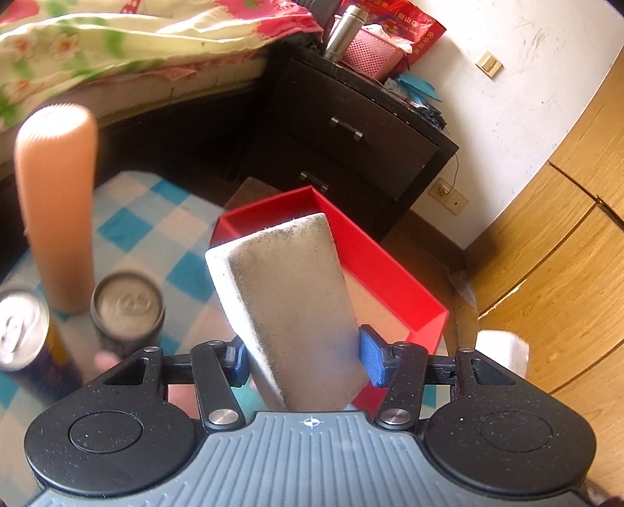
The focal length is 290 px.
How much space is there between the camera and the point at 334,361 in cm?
12.3

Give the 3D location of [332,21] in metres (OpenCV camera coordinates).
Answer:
(0.068, -0.782, 0.694)

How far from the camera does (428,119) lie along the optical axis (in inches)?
27.65

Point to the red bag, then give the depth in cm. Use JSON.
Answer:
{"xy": [413, 23], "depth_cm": 71.0}

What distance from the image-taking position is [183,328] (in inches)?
10.70

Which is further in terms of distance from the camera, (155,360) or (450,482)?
(155,360)

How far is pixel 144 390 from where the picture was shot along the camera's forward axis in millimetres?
67

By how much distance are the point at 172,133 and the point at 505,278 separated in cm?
106.6

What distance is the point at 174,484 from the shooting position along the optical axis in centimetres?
3.9

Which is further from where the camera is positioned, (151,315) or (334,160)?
(334,160)

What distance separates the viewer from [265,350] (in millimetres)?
103

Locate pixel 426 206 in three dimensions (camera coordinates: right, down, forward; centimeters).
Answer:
(49.7, -25.0, 117.4)

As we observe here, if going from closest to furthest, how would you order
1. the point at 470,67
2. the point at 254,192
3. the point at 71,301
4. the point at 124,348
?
the point at 124,348 → the point at 71,301 → the point at 254,192 → the point at 470,67

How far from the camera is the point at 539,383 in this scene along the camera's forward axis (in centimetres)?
51.0

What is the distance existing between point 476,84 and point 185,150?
103.2 centimetres

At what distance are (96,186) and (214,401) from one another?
0.404 meters

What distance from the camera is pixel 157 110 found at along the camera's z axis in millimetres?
407

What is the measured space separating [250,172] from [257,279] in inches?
32.81
